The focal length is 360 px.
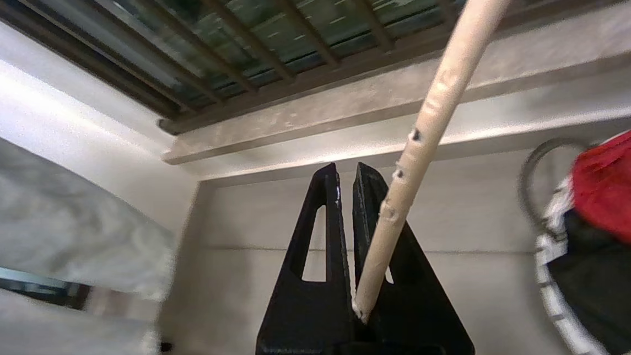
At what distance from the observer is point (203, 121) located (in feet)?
3.75

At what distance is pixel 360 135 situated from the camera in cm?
92.7

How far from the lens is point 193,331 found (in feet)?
4.07

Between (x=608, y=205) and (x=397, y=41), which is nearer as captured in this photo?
(x=608, y=205)

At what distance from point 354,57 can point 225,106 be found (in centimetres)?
43.1

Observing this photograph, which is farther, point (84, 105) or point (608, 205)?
point (84, 105)

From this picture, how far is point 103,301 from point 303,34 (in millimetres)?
1007

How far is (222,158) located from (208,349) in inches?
25.37

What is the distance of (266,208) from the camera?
1.27 meters

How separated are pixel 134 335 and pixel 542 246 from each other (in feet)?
2.26

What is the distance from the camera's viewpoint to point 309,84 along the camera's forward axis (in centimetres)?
87.1

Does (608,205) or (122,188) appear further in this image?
(122,188)

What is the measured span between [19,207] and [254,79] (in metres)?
0.58

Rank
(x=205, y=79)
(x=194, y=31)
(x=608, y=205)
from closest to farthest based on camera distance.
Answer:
(x=608, y=205) → (x=194, y=31) → (x=205, y=79)

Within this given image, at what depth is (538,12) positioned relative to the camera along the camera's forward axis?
595mm

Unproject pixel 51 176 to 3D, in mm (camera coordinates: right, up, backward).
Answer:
(-468, 2, -624)

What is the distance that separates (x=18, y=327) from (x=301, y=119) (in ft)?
2.21

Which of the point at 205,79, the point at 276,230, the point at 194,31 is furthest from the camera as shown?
the point at 276,230

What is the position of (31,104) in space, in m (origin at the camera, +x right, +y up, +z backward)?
(-0.816, 0.210, -1.019)

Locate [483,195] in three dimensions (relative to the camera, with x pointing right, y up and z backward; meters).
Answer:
(0.397, -0.043, -0.846)

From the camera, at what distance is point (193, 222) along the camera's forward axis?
1.42 metres

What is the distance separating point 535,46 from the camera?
61.5 cm

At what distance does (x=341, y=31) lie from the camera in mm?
753
